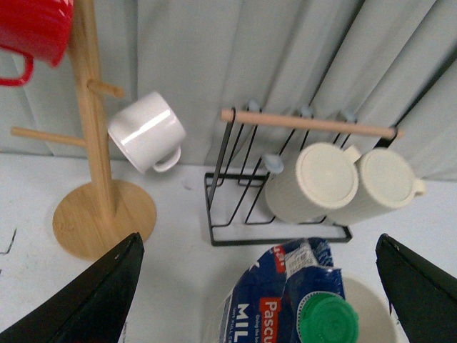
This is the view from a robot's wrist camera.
> Let me know the depth of the carton near (285, 301). Measure in centimeters.
18.9 centimetres
> Operator question: how far should I jog the arm left/right and up/down to center on the red mug near (32, 32) in centimeters?
Left 12.8 centimetres, then up 5.9 centimetres
> what's the side-to-side gap from the fingers to the carton near (285, 301)
Measure in centimeters.
Right 2.9 centimetres
